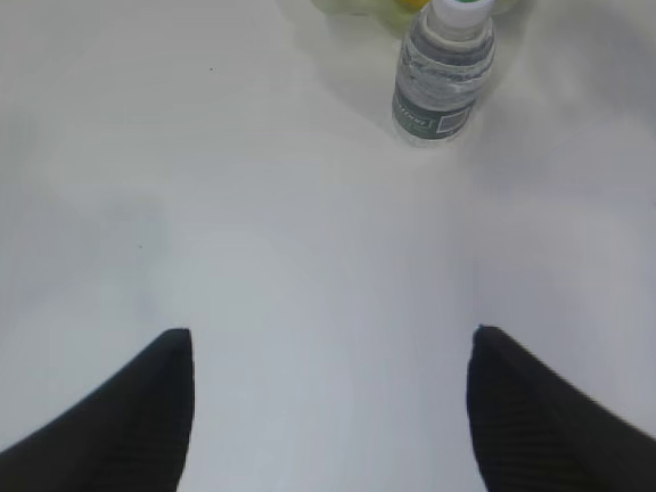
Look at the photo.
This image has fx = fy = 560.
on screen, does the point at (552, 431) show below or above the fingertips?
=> Below
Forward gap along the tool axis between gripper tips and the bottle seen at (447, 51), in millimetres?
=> About 238 millimeters
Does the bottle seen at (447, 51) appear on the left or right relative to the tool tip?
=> Right
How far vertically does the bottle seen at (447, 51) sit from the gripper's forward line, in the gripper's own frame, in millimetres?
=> Up by 48 millimeters
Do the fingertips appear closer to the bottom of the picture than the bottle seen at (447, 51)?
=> Yes
